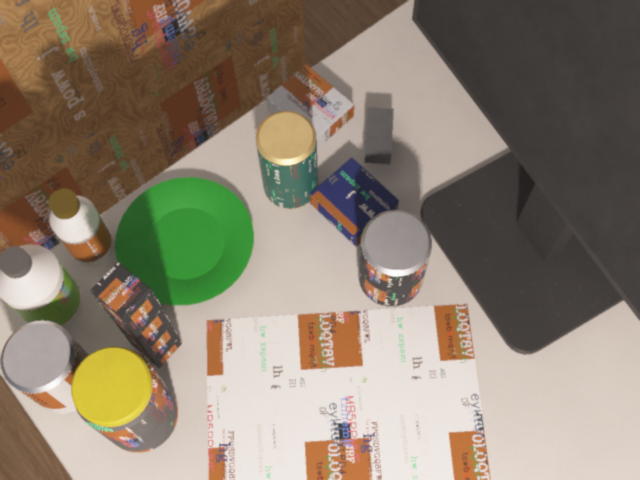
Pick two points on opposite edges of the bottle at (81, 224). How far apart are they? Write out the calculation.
True size ≈ 4.7 cm
Opposite edges: (60, 239), (98, 214)
Size in the image = √((98 - 60)² + (239 - 214)²) = 45 px
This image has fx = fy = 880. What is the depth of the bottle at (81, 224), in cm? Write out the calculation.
Depth = focal length · true size / size in the image = 880 · 4.7 / 45 = 91.9 cm
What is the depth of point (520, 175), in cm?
105.4
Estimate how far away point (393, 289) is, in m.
0.945
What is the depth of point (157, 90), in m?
1.568
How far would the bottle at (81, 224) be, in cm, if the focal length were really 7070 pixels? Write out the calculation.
Depth = focal length · true size / size in the image = 7070 · 4.7 / 45 = 738.4 cm
